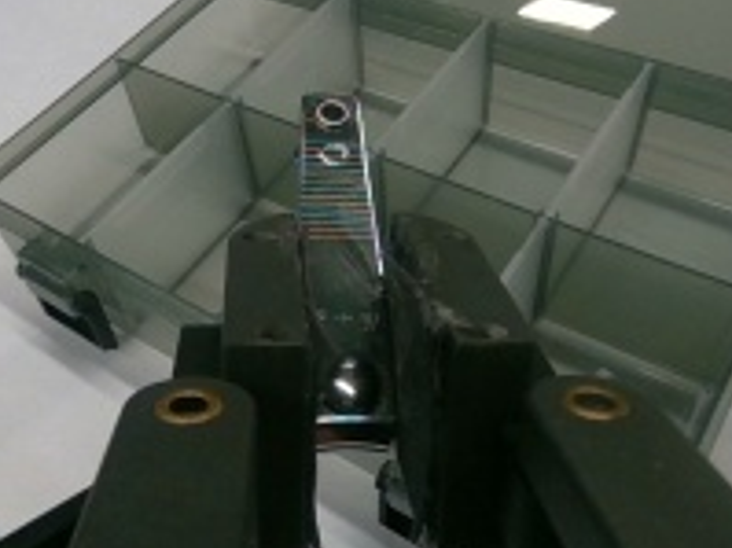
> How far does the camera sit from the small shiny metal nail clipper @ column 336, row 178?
approximately 12.3 centimetres
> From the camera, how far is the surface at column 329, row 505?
approximately 19.1 centimetres
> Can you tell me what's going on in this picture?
A dark two-fingered gripper is holding a shiny metal nail clipper above a clear plastic box with compartments, on a white surface.
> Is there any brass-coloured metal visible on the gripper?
Yes, there are brass-coloured rings on its dark fingers.
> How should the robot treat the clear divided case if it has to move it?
Keep it level and lift it gently, since thin clear plastic can crack.
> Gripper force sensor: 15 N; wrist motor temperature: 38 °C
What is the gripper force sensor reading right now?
15 N
